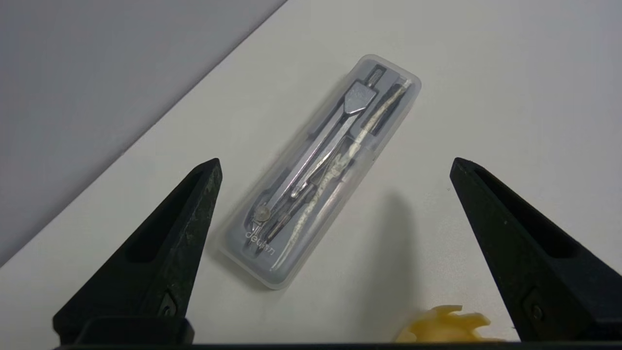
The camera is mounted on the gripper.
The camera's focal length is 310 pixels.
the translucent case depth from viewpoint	0.160m
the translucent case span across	0.042m
